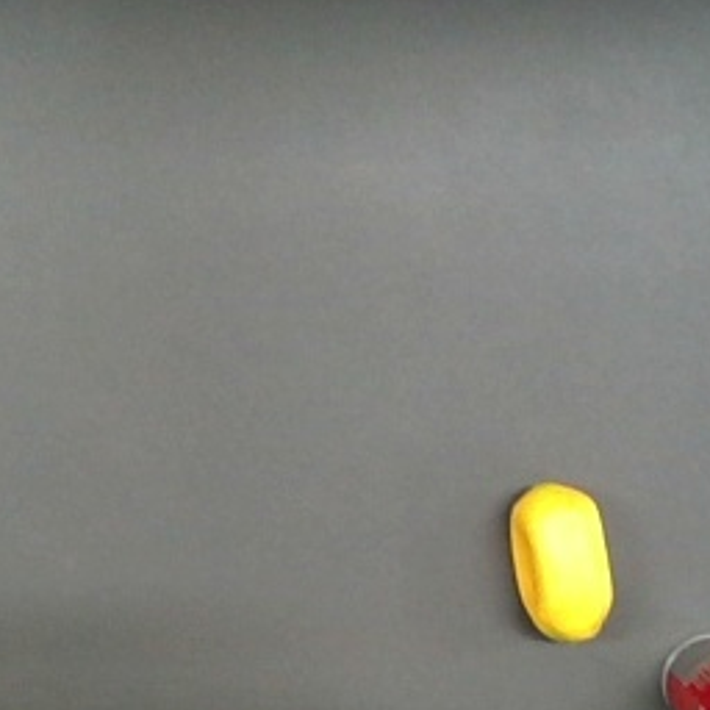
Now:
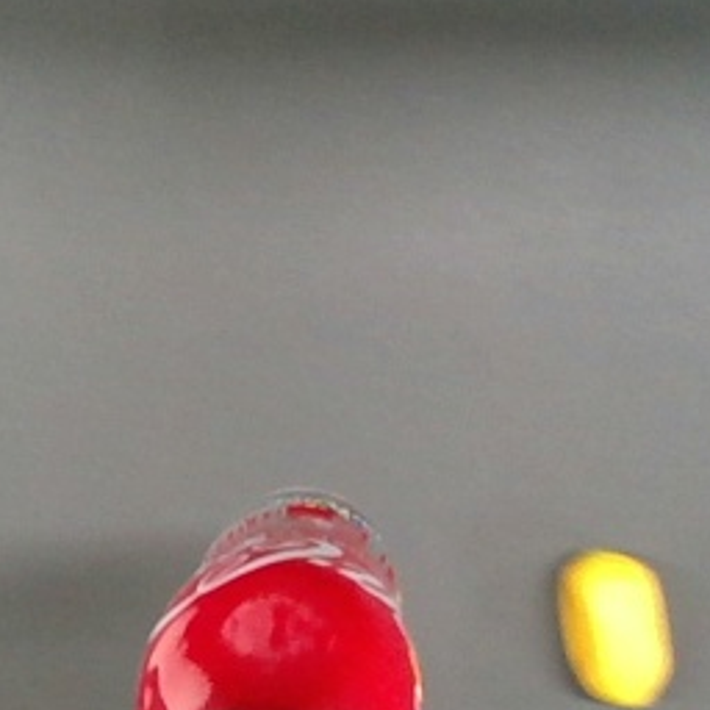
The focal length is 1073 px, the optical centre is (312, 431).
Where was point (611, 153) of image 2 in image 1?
[551, 81]
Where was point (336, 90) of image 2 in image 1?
[274, 17]
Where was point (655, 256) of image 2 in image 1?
[597, 185]
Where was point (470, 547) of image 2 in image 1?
[414, 482]
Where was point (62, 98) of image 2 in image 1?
out of view
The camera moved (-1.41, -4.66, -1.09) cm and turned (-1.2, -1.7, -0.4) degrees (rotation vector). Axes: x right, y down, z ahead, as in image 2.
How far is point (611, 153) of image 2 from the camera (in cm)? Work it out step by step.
Same point in image 1: (551, 81)
Lens distortion: small
Corrected for the turn = (551, 81) rotated by (1.2, 1.7, 0.4) degrees = (589, 55)
Parallax in y = 55 − 153 = -98 px
Pixels from centre = 55 − 431 = -376 px
Depth = (focal length × move down − pixels from centre × move ahead) ÷ parallax = (1073 × (-4.66) − (-376) × (-1.09)) ÷ (-98) = (-5000.18 − 409.84) ÷ (-98) = -5410.02 ÷ (-98) = 55.2 cm
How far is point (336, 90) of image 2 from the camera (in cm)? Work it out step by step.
Same point in image 1: (274, 17)
Lens distortion: small
Corrected for the turn = (274, 17) rotated by (1.2, 1.7, 0.4) degrees = (309, -9)
Parallax in y = -9 − 90 = -99 px
Pixels from centre = -9 − 431 = -440 px
Depth = (focal length × move down − pixels from centre × move ahead) ÷ parallax = (1073 × (-4.66) − (-440) × (-1.09)) ÷ (-99) = (-5000.18 − 479.6) ÷ (-99) = -5479.78 ÷ (-99) = 55.4 cm
